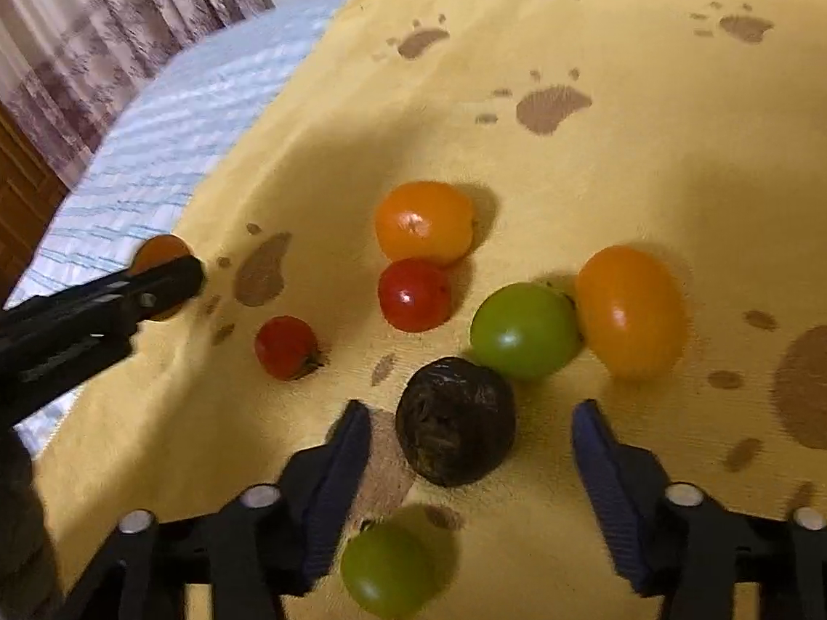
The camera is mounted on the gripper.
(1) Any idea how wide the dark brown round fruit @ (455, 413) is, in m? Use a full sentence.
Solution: The dark brown round fruit @ (455, 413) has a width of 0.036 meters.
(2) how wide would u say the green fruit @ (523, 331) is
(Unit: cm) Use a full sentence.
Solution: The width across the green fruit @ (523, 331) works out to 3.3 centimeters.
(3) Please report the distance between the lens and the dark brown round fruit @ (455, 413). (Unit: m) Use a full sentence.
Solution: The camera sees the dark brown round fruit @ (455, 413) at a depth of 0.125 meters.
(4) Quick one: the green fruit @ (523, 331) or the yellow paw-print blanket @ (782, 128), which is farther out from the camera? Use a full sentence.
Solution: Ranking the yellow paw-print blanket @ (782, 128) and the green fruit @ (523, 331) by depth, the farther comes out as the yellow paw-print blanket.
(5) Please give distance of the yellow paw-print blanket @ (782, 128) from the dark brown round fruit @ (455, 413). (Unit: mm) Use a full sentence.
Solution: The straight-line distance between the yellow paw-print blanket @ (782, 128) and the dark brown round fruit @ (455, 413) is 196 millimeters.
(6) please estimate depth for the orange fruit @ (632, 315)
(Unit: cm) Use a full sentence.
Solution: The orange fruit @ (632, 315) appears at a camera distance of 12.4 centimeters.
